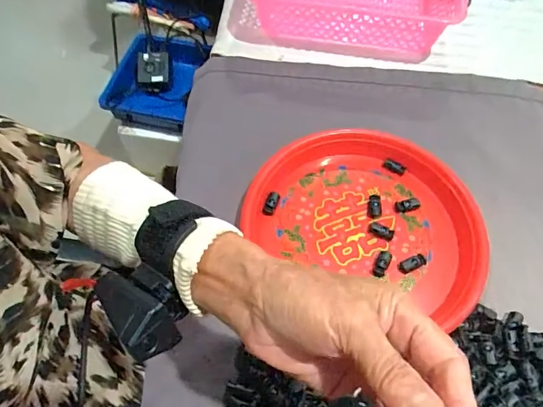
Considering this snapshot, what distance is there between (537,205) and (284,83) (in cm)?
36.1

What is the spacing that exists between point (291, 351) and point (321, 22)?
0.502 m

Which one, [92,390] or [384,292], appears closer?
[384,292]

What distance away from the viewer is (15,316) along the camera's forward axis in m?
0.255

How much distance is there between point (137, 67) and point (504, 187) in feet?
2.669

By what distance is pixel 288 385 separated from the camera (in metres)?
0.358

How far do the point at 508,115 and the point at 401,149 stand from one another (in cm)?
17.2

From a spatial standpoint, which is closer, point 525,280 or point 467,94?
point 525,280

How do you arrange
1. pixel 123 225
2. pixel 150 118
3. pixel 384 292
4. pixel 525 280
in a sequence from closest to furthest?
1. pixel 384 292
2. pixel 123 225
3. pixel 525 280
4. pixel 150 118

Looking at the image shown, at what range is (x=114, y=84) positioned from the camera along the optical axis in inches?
36.86

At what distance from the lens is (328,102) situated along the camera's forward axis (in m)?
0.558

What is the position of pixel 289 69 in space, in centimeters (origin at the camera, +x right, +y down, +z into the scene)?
(2.6, -19.4, 57.6)

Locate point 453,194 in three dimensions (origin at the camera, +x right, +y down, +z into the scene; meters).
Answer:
(0.208, -0.010, 0.455)

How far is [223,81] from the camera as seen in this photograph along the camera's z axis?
56.3 centimetres

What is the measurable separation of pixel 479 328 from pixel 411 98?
1.028 feet

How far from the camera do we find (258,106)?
550mm

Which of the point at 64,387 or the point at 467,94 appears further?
the point at 467,94

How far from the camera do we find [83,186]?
0.961ft

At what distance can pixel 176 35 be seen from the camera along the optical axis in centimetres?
99.7

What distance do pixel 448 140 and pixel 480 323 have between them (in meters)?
0.239

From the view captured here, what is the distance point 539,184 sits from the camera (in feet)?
1.616

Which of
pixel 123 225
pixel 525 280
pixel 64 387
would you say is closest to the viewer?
pixel 123 225

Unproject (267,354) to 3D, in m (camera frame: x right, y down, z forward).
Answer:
(-0.002, 0.081, 0.212)
